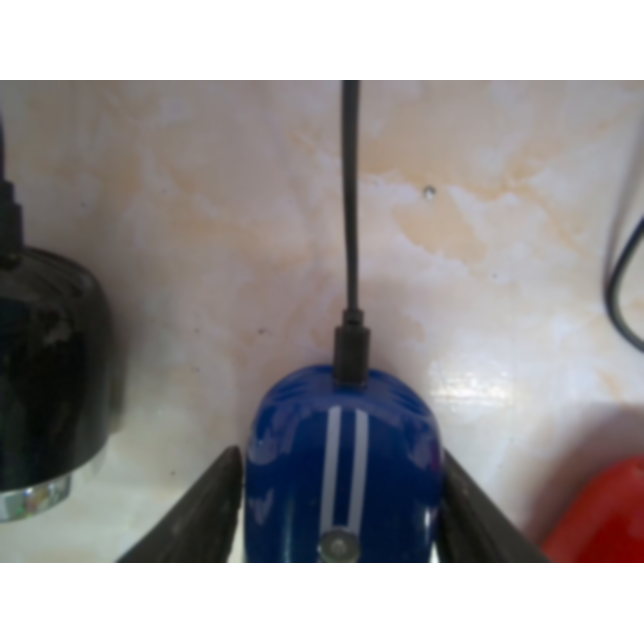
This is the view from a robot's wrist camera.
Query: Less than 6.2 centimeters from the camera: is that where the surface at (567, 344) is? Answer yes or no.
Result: no
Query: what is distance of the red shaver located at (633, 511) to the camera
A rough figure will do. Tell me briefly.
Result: 8 centimeters, roughly.
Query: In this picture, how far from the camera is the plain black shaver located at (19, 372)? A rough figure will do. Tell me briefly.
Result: I'd say 7 centimeters.
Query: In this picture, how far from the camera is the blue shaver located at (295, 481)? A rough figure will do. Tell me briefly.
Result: Somewhere near 7 centimeters.
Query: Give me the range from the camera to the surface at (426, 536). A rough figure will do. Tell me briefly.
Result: I'd say 7 centimeters.
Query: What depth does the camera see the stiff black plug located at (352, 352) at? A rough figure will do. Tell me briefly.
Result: Its depth is about 7 centimeters.
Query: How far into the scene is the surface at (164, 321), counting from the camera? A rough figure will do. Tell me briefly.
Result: 9 centimeters or so.
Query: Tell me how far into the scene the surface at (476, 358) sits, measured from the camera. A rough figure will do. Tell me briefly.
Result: It's roughly 9 centimeters from the lens.
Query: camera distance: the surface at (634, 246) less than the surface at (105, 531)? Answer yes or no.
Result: yes
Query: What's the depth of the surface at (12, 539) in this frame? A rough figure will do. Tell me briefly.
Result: 12 centimeters or so.
